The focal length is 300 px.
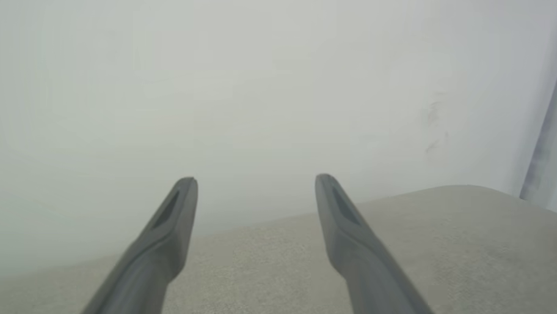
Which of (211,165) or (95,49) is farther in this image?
(211,165)

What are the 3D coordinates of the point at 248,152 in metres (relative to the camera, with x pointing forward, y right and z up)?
(0.617, -0.062, 0.010)

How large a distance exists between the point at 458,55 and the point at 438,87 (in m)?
0.093

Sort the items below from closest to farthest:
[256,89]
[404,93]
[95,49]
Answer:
[95,49]
[256,89]
[404,93]

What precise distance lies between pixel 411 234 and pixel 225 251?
0.267 meters

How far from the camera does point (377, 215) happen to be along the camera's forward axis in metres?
0.496

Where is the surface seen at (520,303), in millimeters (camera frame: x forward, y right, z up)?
(307, 253, -153)

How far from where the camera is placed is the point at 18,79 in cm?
43.9

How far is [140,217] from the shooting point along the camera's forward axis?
0.569 meters

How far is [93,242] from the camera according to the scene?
1.803 ft

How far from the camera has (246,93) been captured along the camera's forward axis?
0.582m

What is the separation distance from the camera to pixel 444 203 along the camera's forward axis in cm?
54.0

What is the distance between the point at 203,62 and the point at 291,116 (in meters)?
0.205

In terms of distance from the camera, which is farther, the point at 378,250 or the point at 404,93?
the point at 404,93

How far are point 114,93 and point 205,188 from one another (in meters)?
0.237

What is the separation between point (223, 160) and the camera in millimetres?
601

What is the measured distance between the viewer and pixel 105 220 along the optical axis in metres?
0.547

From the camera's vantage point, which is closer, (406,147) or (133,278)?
(133,278)

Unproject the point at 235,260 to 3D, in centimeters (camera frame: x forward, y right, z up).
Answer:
(37.5, -5.4, -13.0)

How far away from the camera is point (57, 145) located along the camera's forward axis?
1.588ft

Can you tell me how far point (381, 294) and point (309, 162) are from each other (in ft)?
2.044

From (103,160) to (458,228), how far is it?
0.591 metres

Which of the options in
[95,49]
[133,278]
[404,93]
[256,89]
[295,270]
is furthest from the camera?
[404,93]
